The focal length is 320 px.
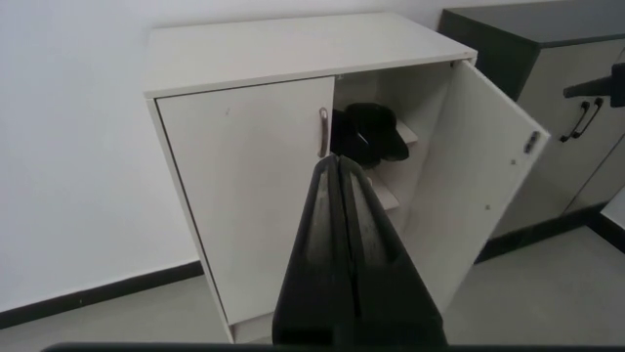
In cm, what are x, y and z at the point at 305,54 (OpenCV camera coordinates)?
(-1.1, -20.7, 53.0)

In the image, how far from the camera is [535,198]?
3.465 ft

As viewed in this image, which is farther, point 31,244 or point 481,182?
point 31,244

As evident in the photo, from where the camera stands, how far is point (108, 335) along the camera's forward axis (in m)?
0.982

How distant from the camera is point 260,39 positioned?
58.7cm

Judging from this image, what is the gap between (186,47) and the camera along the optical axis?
54.8 cm

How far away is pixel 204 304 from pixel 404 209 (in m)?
0.724

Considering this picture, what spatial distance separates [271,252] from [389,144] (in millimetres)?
362

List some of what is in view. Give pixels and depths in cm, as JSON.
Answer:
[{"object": "cabinet", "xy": [292, 54], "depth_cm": 52.8}]

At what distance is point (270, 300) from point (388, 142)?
20.23 inches

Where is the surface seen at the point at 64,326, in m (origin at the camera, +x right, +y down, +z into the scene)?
(-0.773, 0.458, 1.005)

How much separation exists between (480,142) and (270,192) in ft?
1.297

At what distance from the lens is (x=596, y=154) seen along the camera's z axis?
3.331 feet

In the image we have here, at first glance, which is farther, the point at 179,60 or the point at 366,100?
the point at 366,100

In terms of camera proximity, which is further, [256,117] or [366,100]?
[366,100]

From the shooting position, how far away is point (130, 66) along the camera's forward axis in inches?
26.52

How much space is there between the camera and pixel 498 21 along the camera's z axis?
0.761m

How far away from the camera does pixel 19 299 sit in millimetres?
955
